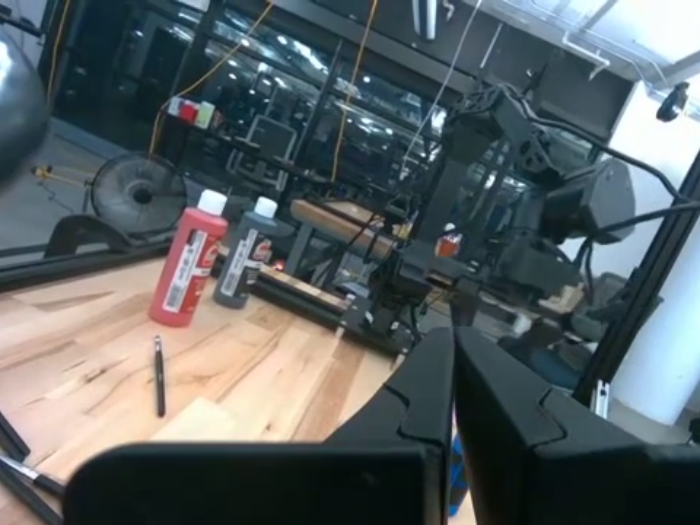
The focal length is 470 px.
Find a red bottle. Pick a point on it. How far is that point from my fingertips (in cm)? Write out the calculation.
Where the fingertips would meet: pixel (460, 350), depth ≈ 11.0 cm
Red bottle: pixel (201, 226), depth ≈ 53.5 cm
Ahead = object depth - fingertip depth = 53.5 - 11.0 = 42.5 cm
Right of the fingertips ≈ -25.5 cm
Down from the fingertips ≈ -6.5 cm
Straight-line distance = sqrt(ahead^2 + right^2 + down^2) = sqrt(42.5^2 + (-25.5)^2 + (-6.5)^2) = 50.0 cm
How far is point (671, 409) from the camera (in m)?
3.682
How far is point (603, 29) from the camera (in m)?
3.727
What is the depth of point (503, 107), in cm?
63.0
